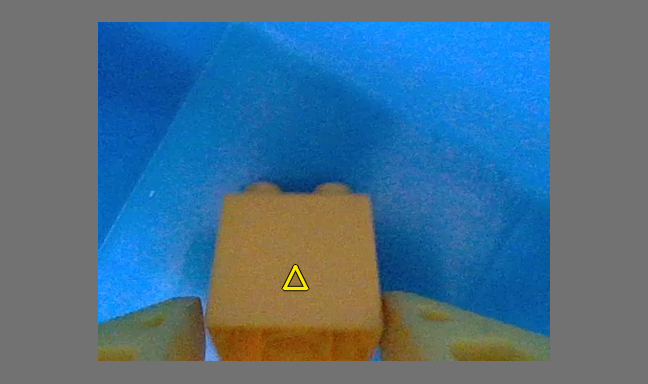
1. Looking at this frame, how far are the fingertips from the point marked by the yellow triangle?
The point marked by the yellow triangle is located 1.1 centimeters from the end effector's fingertips.
